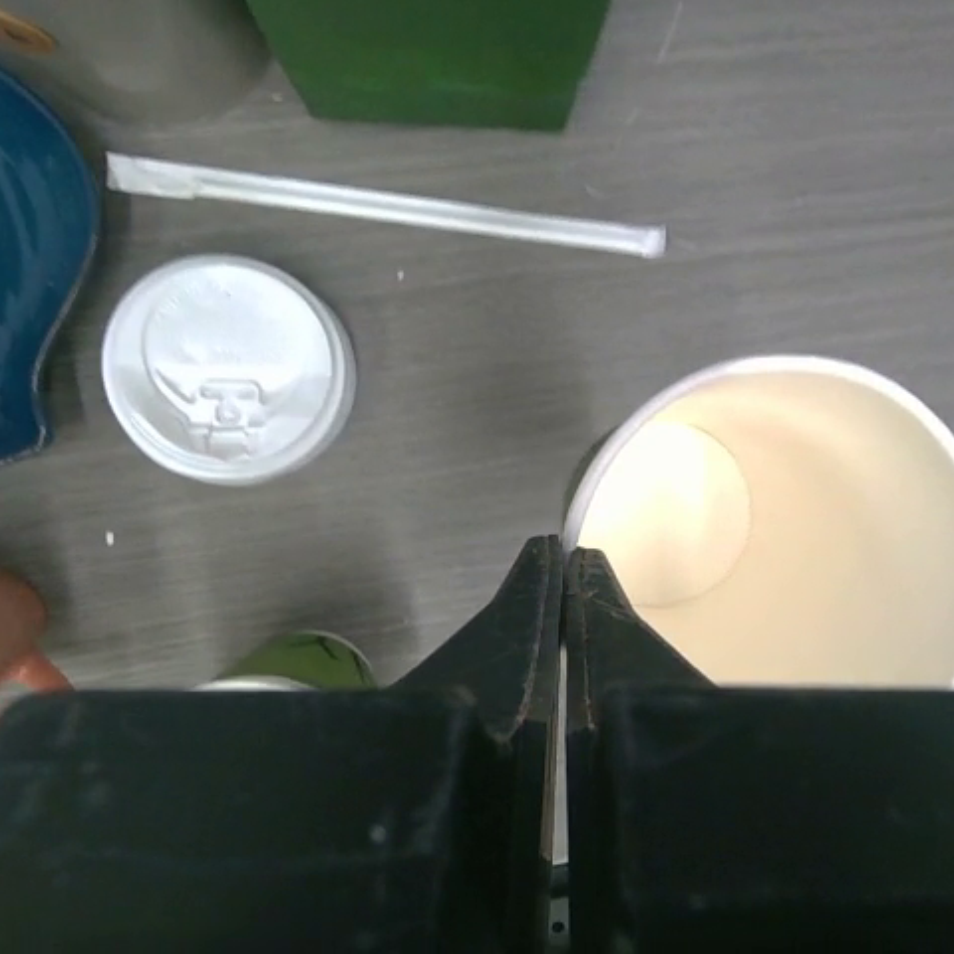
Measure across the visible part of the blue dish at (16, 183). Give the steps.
Physical span ≈ 14.1 cm
Edges: (20, 86), (20, 456)
Span in the image = 456 - 86 = 370 px
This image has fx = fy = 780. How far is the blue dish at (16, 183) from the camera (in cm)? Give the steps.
Depth = focal length × physical span / span in the image = 780 × 14.1 / 370 = 29.7 cm
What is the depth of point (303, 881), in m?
0.030
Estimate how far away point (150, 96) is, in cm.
30.4
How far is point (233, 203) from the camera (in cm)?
33.6
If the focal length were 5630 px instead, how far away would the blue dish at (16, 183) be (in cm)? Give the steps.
Depth = focal length × physical span / span in the image = 5630 × 14.1 / 370 = 214.5 cm
